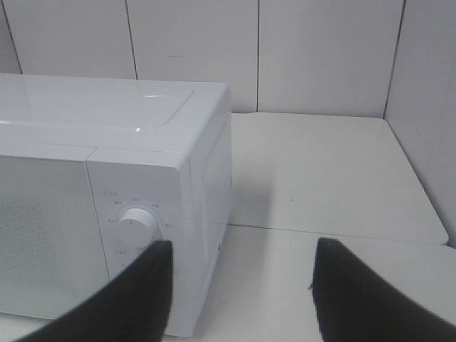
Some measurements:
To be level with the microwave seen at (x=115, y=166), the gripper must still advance 24.2cm.
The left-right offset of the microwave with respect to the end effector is 11.7cm left.
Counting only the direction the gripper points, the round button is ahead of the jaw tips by 22.8cm.
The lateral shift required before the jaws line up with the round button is 9.8cm left.
